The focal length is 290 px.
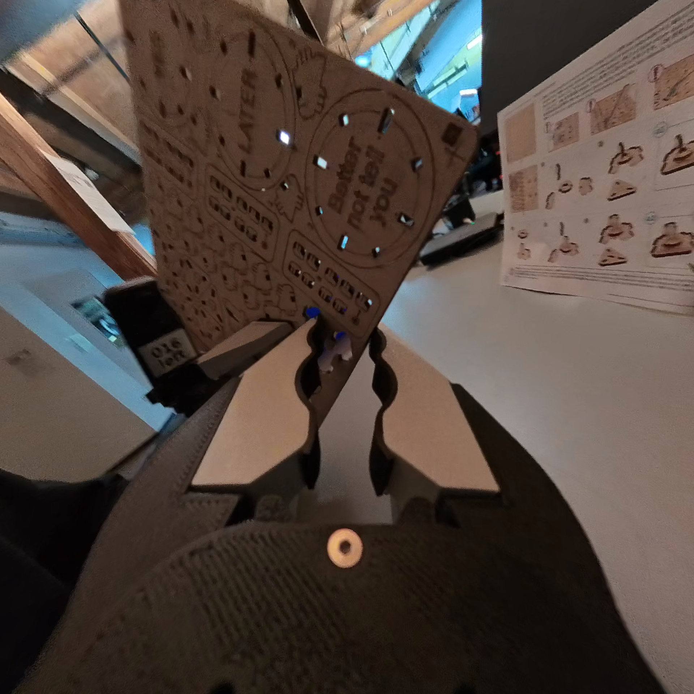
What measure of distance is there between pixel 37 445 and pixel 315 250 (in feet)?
15.238

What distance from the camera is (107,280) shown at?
4.678 m

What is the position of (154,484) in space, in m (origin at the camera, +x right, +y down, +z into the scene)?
(-0.042, 0.030, 0.064)

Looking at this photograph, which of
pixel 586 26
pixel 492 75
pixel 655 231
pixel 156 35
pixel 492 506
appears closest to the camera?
pixel 492 506

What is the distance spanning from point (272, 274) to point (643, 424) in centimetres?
20.8

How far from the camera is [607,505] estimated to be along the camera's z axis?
0.444 feet

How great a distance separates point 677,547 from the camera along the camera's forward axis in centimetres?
11.3

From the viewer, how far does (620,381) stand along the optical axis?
0.176 meters

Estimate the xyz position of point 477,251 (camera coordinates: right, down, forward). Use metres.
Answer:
(0.207, -0.152, 0.462)

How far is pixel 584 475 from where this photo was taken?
0.150 meters

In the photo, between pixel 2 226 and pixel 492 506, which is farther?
pixel 2 226

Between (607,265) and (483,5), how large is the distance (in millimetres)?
287

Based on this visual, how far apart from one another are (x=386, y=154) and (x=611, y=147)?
21.0cm

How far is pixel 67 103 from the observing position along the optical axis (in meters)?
2.893

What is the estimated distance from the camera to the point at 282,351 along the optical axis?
10.7cm

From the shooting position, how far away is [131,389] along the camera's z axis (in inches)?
152.12

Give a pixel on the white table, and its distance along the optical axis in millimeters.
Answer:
[488,375], 242 millimeters

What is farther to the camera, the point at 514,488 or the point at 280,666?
the point at 514,488
